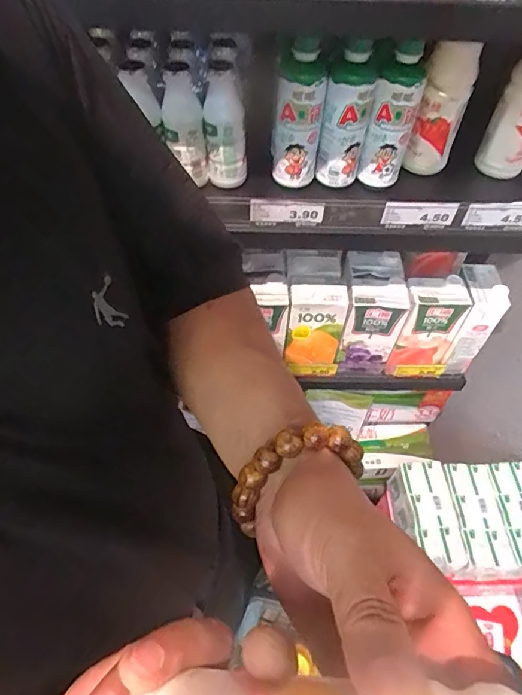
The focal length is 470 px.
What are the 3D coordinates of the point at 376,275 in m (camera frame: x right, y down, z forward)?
(0.189, -0.117, 0.771)

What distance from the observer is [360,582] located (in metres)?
0.172

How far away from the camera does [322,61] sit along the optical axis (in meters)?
0.526

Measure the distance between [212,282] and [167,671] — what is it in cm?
24.4

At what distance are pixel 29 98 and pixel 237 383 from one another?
0.185m

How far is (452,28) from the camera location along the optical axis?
38.8cm

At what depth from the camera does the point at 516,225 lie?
1.980ft

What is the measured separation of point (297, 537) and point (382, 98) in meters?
0.516

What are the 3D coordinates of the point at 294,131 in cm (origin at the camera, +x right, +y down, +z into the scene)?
(4.0, -26.0, 57.0)

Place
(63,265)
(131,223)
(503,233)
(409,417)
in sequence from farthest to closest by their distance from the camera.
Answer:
(409,417) > (503,233) > (131,223) > (63,265)

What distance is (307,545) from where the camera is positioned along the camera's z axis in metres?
0.197

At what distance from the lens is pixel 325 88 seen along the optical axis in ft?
1.766

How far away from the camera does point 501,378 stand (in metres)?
1.031

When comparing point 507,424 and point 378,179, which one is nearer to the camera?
point 378,179

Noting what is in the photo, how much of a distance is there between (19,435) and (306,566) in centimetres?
13.4

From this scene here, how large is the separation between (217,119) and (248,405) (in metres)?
0.401

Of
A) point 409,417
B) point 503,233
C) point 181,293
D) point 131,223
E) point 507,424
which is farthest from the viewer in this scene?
point 409,417

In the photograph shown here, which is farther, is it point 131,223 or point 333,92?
point 333,92

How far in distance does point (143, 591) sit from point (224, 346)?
164 mm

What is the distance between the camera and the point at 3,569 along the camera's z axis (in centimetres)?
21.1

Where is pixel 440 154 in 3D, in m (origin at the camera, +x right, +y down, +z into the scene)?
(0.239, -0.259, 0.632)

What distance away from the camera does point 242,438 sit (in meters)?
0.282

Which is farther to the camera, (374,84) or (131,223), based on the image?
(374,84)
